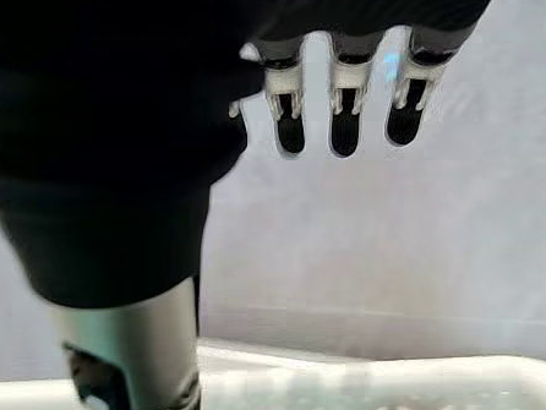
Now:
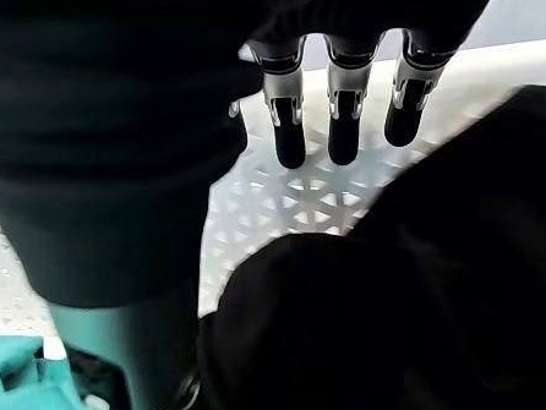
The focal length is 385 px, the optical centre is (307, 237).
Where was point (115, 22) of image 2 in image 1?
on the gripper
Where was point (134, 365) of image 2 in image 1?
on the gripper
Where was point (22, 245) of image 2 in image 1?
on the gripper
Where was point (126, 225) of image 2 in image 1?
on the gripper
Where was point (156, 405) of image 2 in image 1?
on the gripper
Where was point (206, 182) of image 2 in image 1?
on the gripper
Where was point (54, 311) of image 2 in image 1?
on the gripper
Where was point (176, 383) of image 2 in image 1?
on the gripper
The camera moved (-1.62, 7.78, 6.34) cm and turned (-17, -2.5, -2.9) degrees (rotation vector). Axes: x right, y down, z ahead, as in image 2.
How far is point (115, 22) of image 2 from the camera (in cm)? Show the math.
Same point in image 1: it moves with the camera, so can't triangulate
Depth ≈ 4.3 cm
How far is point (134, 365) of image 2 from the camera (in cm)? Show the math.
Same point in image 1: it moves with the camera, so can't triangulate
Depth ≈ 7.3 cm
